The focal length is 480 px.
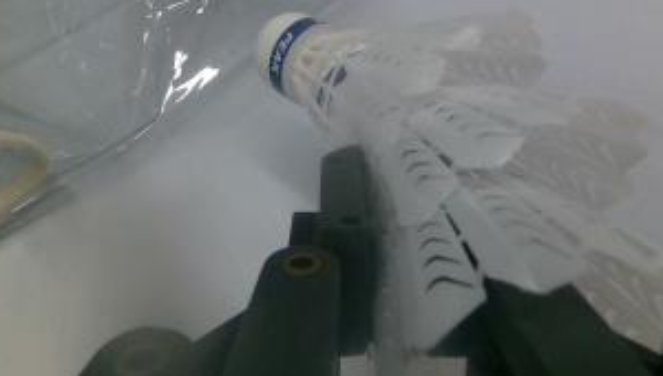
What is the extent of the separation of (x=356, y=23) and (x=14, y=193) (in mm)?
161

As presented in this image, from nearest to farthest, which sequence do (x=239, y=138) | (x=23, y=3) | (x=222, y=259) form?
(x=222, y=259) < (x=239, y=138) < (x=23, y=3)

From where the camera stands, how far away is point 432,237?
77 mm

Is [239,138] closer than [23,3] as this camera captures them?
Yes

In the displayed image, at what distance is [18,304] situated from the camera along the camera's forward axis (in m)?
0.176

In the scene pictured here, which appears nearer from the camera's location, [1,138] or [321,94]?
[321,94]

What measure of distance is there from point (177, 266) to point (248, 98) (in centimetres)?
7.8

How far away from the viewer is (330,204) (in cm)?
8.5

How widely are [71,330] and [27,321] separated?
0.019m

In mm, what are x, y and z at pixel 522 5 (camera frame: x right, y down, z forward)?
(83, -79, 202)

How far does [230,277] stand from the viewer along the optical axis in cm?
16.3

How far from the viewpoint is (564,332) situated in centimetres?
5.7

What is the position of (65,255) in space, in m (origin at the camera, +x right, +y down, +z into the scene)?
(-0.100, 0.025, 0.183)

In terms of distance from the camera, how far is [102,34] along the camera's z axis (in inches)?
10.17

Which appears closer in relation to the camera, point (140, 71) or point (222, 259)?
point (222, 259)

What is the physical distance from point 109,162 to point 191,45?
0.237 feet

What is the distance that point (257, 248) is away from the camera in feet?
0.549

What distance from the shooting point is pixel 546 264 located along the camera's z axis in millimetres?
67

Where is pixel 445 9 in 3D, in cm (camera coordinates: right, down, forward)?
(5.2, -8.1, 21.2)

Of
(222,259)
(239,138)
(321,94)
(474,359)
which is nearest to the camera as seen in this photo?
(474,359)

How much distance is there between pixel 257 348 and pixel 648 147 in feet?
0.500

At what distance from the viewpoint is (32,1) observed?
0.975ft

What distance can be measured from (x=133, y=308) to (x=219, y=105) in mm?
91
